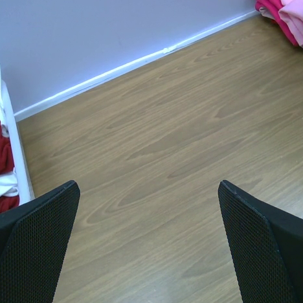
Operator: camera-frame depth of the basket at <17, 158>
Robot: About 37.8cm.
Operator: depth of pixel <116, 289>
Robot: About 35.0cm.
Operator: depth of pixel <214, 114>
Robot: About 49.5cm.
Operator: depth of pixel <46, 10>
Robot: About 48.8cm.
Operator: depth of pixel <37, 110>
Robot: About 59.9cm.
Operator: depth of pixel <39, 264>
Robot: About 10.1cm.
